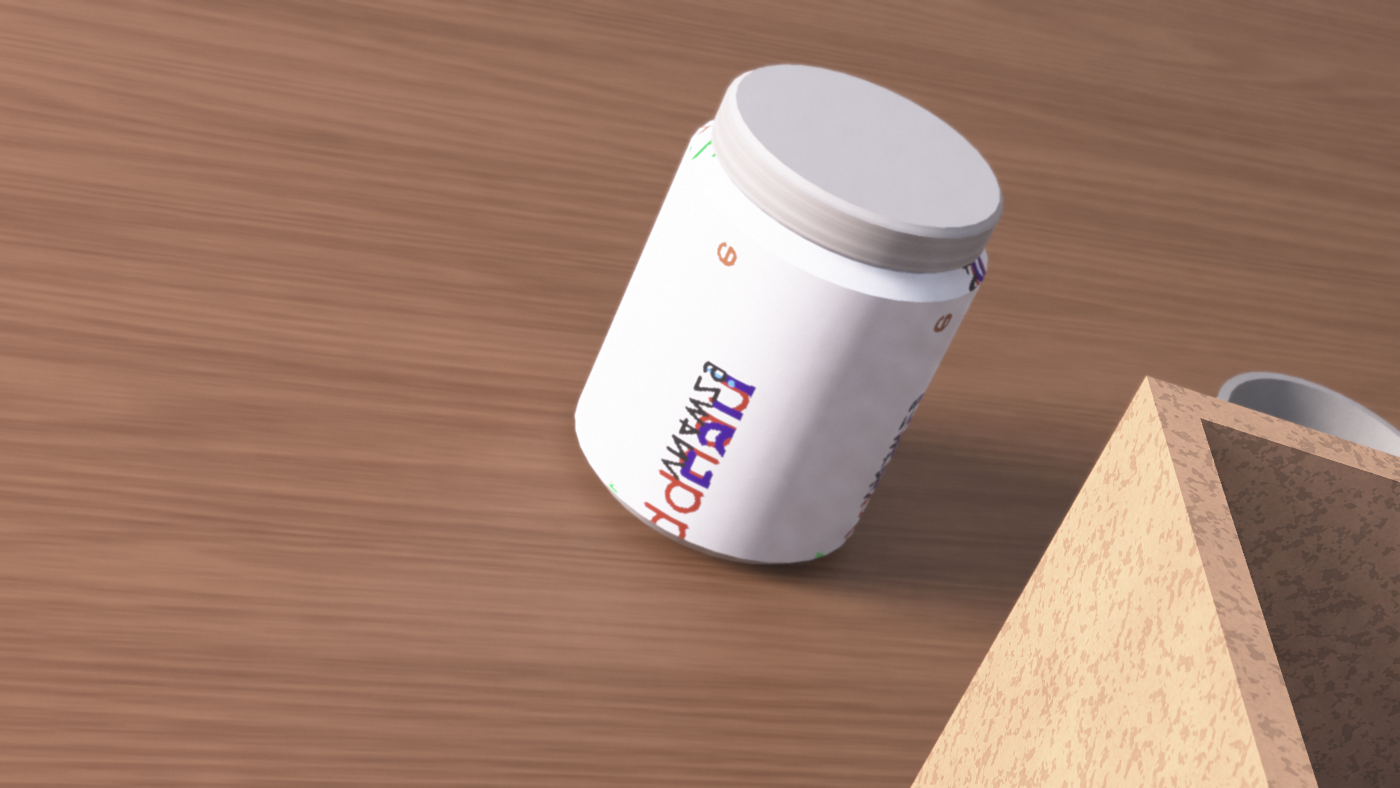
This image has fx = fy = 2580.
Q1. Which one is deeper in the image, the jar located at (x=787, y=314) or the point at (x=1026, y=465)?
A1. The more distant is the point at (x=1026, y=465).

Q2. Using depth, how far is the point at (x=771, y=389) from the point at (x=301, y=662)? I need it in millimeters. A rough figure will do.
A2. Just about 145 mm.

Q3. how far is it the point at (x=897, y=456) to the jar located at (x=787, y=314)
I need it in millimeters. A rough figure will do.
A3. I'd say 139 mm.

Q4. Guess how far the point at (x=1181, y=760) is from the lens. I need it in millimeters. A rough figure will do.
A4. About 355 mm from the camera.

Q5. Report the point-to-point distance between the point at (x=1181, y=760) and the point at (x=1026, y=465). I need it in millimeters. A rough figure will do.
A5. Around 467 mm.

Q6. Along the viewing direction, how far away is the point at (x=1291, y=391)? I need it in millimeters. A rough figure will do.
A6. Estimated at 736 mm.

